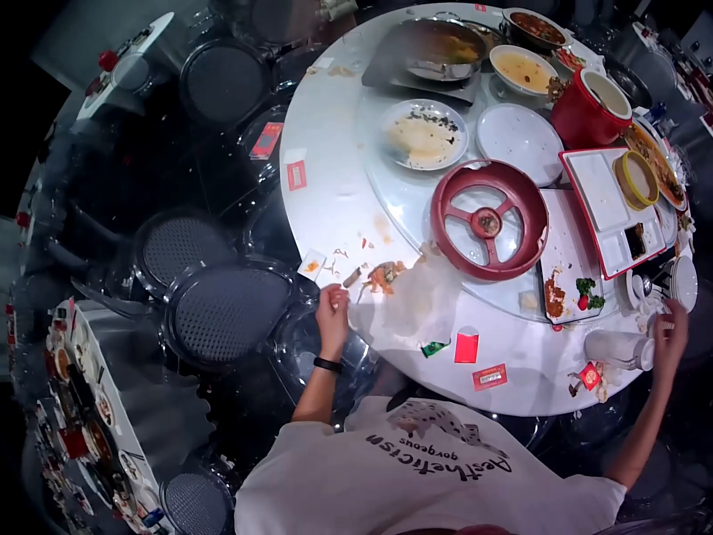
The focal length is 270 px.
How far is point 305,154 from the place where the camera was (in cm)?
77.3

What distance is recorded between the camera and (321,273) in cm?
70.2

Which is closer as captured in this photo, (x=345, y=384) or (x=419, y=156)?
(x=419, y=156)

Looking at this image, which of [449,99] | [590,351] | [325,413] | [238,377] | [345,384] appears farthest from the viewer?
[238,377]

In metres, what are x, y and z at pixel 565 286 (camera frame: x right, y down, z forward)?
(0.528, 0.045, 0.546)

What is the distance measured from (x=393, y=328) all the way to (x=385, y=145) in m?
0.490

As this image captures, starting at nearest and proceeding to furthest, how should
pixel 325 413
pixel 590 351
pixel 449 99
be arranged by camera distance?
pixel 325 413, pixel 590 351, pixel 449 99

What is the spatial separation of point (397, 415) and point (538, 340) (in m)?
0.470

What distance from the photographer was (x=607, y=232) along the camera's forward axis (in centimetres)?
45.8

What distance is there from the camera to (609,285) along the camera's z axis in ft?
1.785

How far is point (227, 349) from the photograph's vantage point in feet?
2.570

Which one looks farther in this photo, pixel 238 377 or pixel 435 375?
pixel 238 377

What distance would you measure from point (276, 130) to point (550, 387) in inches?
58.84

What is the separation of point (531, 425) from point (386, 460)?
3.981ft

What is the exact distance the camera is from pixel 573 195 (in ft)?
1.845

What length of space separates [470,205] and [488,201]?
0.171 feet

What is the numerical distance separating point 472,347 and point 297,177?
0.669 meters

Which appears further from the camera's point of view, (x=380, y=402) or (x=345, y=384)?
(x=345, y=384)

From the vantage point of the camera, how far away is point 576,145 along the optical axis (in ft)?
1.806

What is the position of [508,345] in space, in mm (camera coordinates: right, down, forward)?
(383, 197, 596)

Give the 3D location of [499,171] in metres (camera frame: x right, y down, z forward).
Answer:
(0.352, -0.245, 0.587)

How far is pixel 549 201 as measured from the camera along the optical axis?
58.3 cm

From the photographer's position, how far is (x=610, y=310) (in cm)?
53.0
